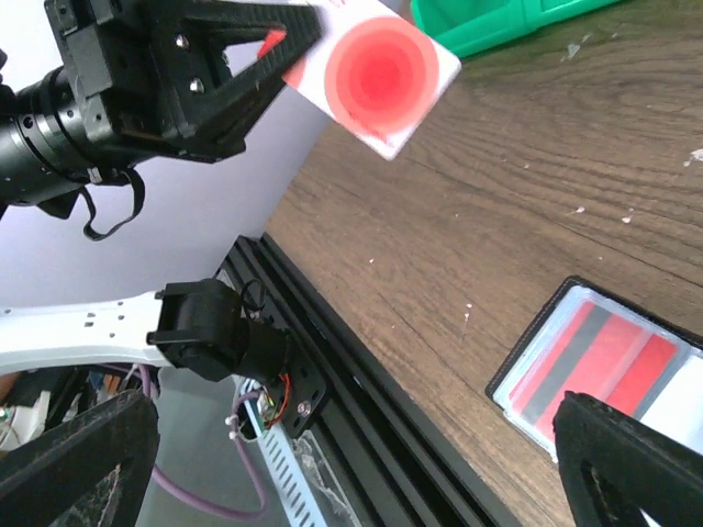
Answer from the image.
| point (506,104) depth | 0.406 meters |
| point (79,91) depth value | 0.181 meters |
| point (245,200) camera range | 0.725 meters |
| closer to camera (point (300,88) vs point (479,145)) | point (300,88) |
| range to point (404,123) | 0.196 meters |
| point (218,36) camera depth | 0.217 meters |
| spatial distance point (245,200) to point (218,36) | 0.519 meters |
